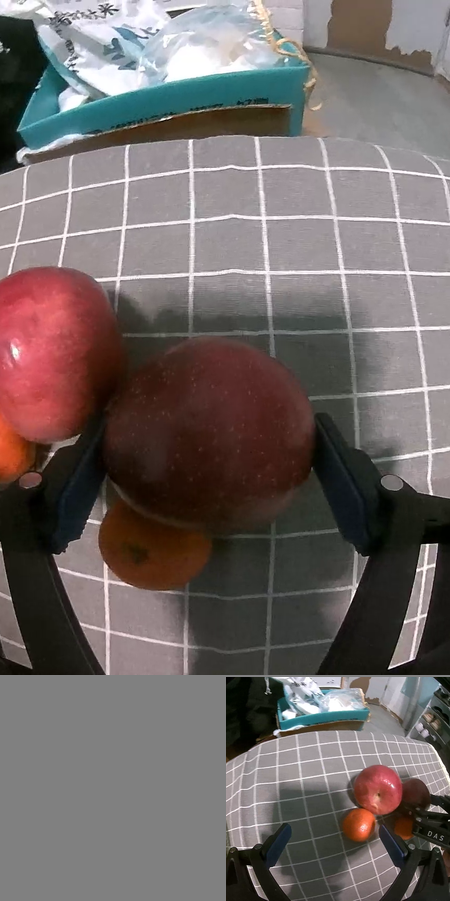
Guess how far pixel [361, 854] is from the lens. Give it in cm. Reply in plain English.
As far as I can tell, pixel [361, 854] is 14.0 cm from the camera.
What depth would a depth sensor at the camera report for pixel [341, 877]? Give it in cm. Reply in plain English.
Pixel [341, 877] lies at roughly 11.8 cm from the camera.
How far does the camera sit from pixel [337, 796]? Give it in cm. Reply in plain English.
The distance from the camera to pixel [337, 796] is 17.0 cm.
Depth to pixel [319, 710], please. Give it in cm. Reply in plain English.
The distance between the lens and pixel [319, 710] is 32.1 cm.
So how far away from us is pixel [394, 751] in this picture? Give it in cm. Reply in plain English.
From the lens, pixel [394, 751] is about 22.4 cm away.
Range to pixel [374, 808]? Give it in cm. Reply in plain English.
Pixel [374, 808] is at a depth of 13.4 cm.
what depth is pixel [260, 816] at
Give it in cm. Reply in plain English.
In camera coordinates, pixel [260, 816] has a depth of 12.1 cm.
